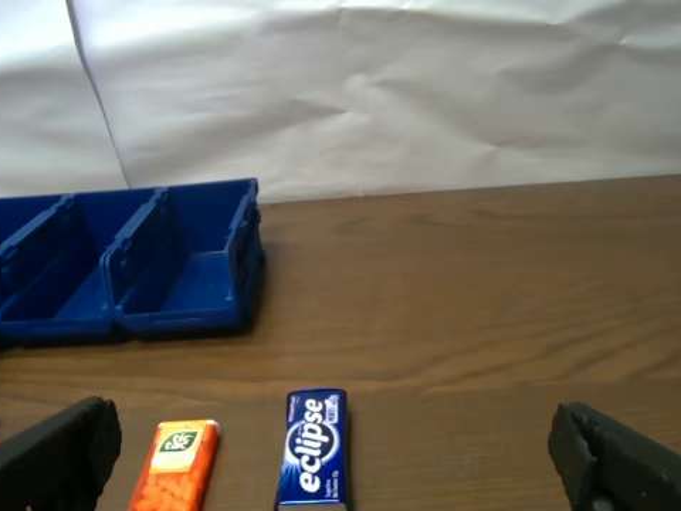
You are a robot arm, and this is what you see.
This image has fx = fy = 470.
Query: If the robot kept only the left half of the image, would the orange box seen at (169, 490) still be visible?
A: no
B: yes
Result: B: yes
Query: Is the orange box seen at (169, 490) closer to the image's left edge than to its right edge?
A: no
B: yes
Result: B: yes
